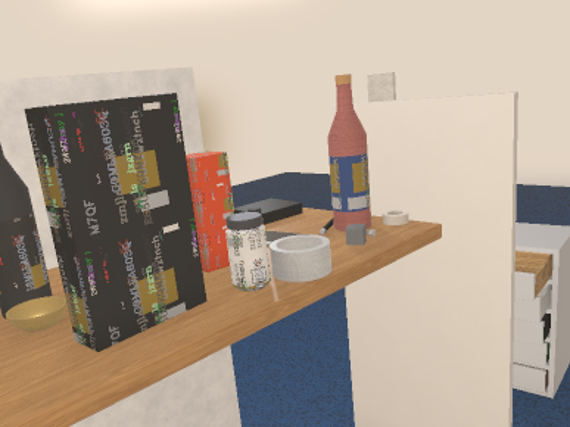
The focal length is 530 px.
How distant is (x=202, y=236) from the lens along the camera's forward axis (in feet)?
2.882

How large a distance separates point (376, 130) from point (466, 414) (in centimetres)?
83.0

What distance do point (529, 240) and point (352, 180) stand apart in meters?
1.114

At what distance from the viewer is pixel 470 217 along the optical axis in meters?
1.340

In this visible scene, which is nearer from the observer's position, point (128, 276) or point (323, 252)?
point (128, 276)

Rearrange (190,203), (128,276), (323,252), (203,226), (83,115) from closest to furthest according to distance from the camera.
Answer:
(83,115), (128,276), (190,203), (323,252), (203,226)

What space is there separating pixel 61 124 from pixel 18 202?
228 millimetres

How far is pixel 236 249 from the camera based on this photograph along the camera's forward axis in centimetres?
77.6

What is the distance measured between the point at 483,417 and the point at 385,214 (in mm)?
737

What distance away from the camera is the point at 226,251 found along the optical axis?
0.911m

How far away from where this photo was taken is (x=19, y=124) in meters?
1.192

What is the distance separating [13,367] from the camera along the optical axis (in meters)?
0.620

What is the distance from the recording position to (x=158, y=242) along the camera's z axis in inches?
27.36

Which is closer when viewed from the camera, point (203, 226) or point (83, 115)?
point (83, 115)

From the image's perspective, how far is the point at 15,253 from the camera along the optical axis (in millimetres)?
750

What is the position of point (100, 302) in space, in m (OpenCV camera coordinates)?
(-0.226, 0.109, 0.636)

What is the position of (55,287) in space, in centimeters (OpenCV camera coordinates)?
(-39.7, 12.8, 89.3)
